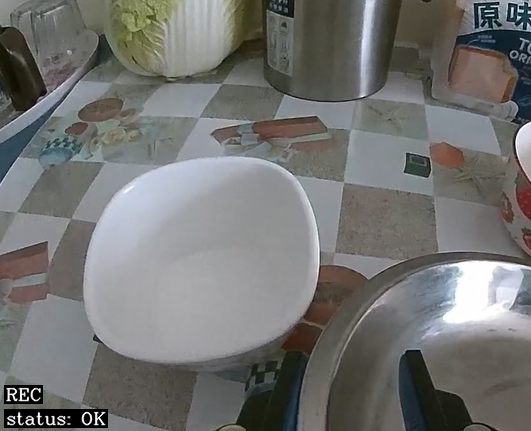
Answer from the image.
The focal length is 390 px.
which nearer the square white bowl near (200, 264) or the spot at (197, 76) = the square white bowl near (200, 264)
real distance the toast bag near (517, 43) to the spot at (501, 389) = 27.7 cm
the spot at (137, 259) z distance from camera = 20.8 cm
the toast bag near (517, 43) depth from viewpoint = 25.6 cm
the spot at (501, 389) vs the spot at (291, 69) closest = the spot at (501, 389)
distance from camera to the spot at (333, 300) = 21.6 cm
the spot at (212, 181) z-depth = 21.0 cm
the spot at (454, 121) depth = 31.8 cm
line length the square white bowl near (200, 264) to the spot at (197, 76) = 23.4 cm
